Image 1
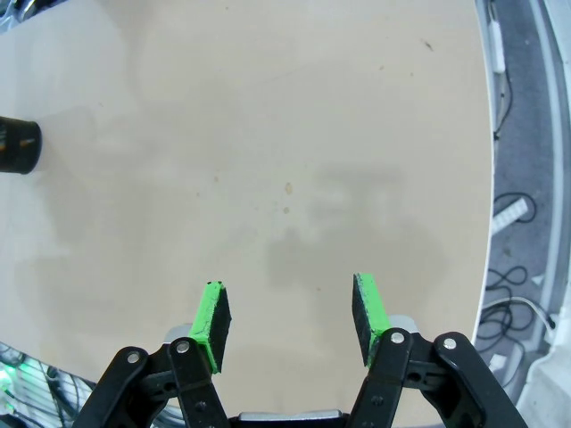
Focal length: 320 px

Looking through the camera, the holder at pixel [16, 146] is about 0.317 m away.
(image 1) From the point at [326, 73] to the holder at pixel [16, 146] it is 0.409 m.
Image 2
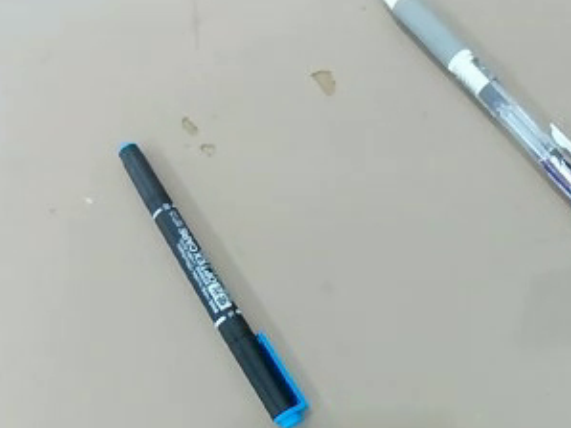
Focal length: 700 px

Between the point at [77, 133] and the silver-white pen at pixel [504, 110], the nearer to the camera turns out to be the silver-white pen at pixel [504, 110].
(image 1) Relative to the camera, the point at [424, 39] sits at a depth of 0.304 m.
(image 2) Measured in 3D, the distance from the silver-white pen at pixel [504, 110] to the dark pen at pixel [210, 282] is 0.129 m.
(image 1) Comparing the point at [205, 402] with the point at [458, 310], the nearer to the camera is the point at [205, 402].
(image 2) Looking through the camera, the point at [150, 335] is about 0.270 m away.
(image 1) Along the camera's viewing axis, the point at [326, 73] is 0.319 m out.
